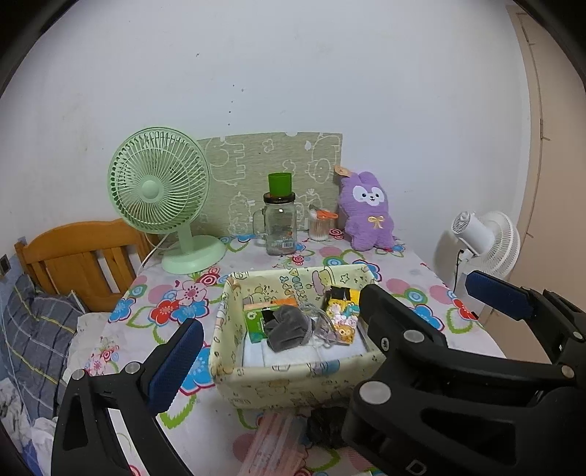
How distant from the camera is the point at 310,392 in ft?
0.65

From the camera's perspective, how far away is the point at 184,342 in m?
0.09

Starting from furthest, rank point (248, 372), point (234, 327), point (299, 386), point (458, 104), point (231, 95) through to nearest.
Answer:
point (458, 104), point (231, 95), point (234, 327), point (299, 386), point (248, 372)

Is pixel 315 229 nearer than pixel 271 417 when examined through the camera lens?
No

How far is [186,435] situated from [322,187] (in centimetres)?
62.5

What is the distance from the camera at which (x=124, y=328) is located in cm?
30.9

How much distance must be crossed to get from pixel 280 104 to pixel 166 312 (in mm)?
543

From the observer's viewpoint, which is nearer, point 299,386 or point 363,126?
point 299,386

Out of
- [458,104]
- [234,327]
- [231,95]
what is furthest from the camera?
[458,104]

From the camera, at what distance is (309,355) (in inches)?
10.17

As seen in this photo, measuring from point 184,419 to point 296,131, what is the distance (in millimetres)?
633

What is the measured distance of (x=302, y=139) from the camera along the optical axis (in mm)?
538

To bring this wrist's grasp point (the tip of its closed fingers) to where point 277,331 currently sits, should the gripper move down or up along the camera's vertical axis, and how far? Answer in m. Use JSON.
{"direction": "down", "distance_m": 0.052}

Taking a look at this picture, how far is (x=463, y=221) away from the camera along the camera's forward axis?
22.85 inches

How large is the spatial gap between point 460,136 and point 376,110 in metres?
0.37

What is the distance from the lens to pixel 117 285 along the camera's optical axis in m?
0.62

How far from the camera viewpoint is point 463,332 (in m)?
0.29

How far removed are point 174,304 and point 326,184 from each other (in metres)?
0.49

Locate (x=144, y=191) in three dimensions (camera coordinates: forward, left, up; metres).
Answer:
(0.320, 0.267, 0.114)

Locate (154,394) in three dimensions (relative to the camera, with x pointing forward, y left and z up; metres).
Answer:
(0.060, 0.053, -0.052)

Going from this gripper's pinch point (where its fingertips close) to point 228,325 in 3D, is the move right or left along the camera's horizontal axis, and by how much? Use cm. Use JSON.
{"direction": "left", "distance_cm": 7.4}

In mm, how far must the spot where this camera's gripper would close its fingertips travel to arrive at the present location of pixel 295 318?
128

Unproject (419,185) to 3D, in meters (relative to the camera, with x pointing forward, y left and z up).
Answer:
(0.642, -0.412, 0.236)

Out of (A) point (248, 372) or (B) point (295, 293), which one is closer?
(A) point (248, 372)

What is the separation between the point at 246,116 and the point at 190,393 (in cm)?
59.2

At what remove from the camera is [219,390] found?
18.0 centimetres

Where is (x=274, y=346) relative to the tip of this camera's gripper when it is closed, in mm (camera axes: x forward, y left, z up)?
(119, 24, -71)
